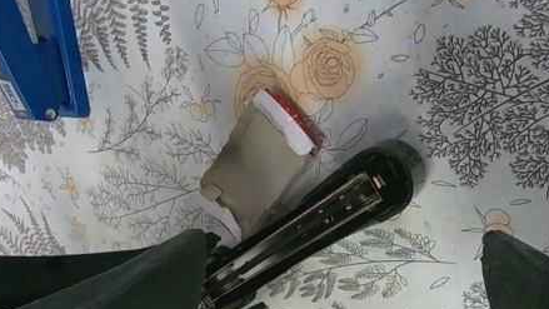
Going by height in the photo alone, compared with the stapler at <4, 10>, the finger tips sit lower.
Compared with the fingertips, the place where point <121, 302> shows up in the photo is lower.
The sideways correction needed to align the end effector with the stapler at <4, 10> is 0.19m to the left.
